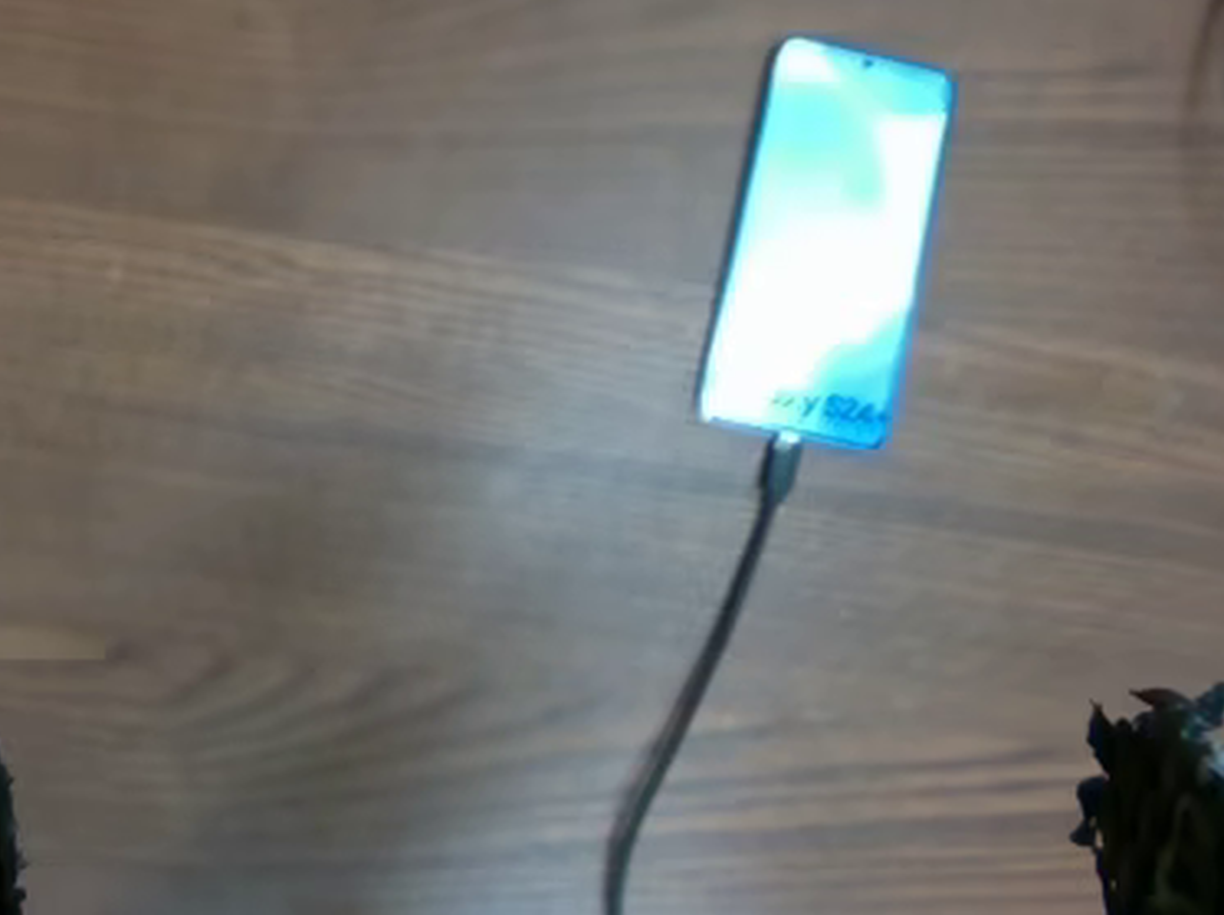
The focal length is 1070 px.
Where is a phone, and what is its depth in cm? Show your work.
Location: (848, 142)
Edge pixels: (790, 430), (865, 54)
Span in the image = sqrt((865 - 790)**2 + (430 - 54)**2) = 383 px
Real span ~ 15.5 cm
Depth = focal length * real span / span in the image = 1070 * 15.5 / 383 = 43.3 cm
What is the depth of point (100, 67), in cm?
41.9
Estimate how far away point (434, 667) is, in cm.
40.8
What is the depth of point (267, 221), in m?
0.42
